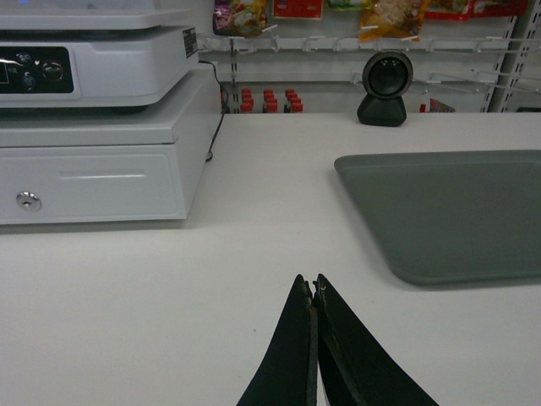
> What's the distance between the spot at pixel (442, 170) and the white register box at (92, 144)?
43.8 cm
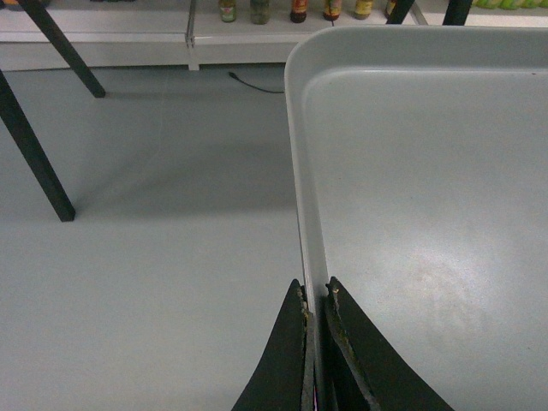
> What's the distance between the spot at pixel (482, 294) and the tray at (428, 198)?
3.7 cm
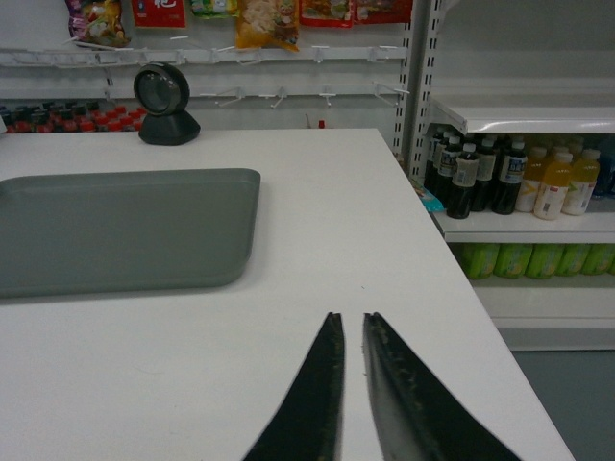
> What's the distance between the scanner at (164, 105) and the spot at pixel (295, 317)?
54.1 cm
